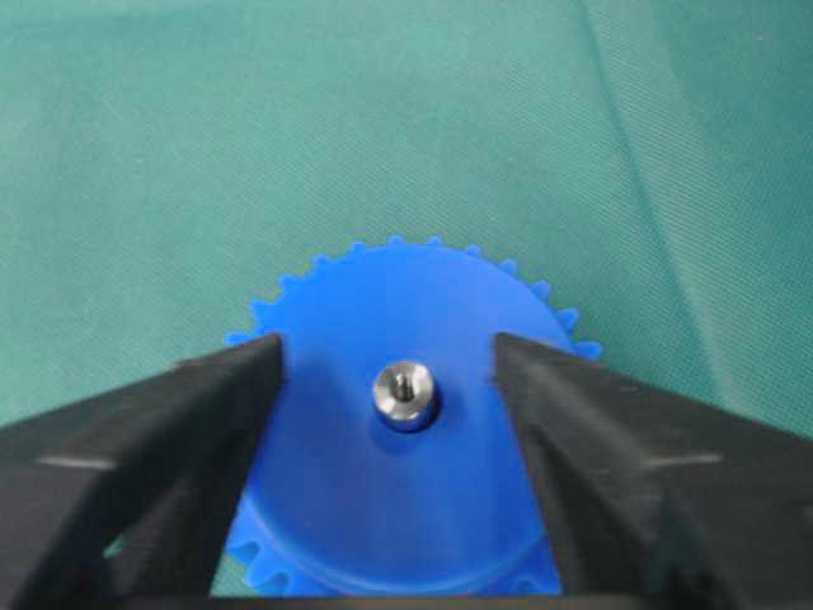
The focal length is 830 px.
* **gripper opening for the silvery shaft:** 11 mm
